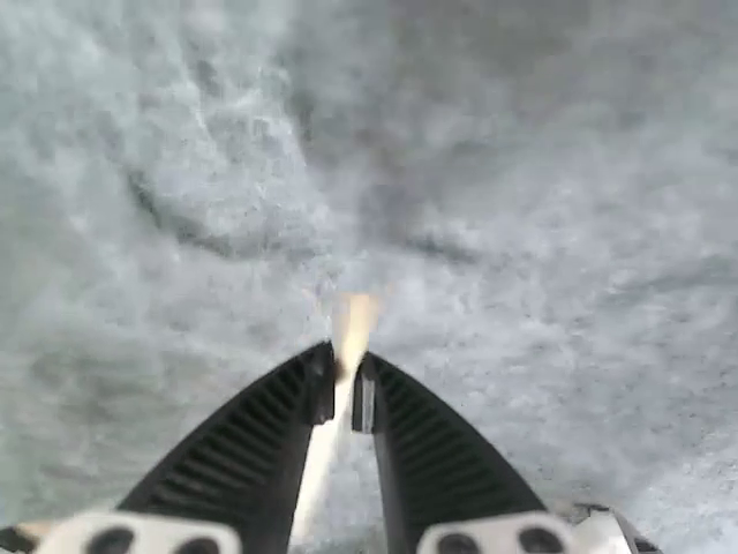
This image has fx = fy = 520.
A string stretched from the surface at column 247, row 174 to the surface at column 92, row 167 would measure 37 millimetres.
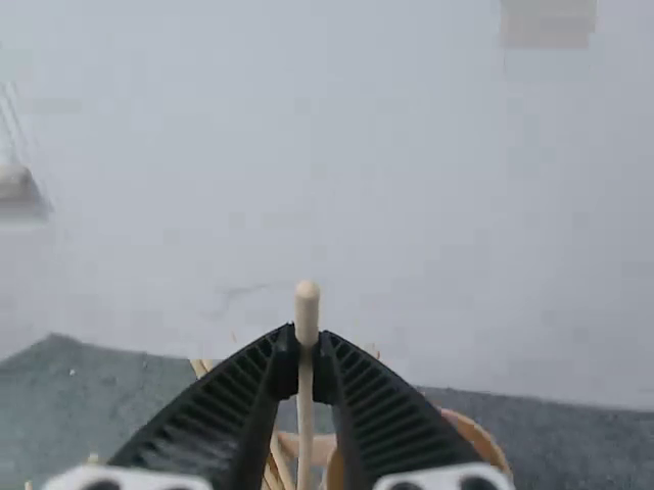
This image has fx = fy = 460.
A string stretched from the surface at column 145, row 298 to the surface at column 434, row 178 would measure 401 millimetres.
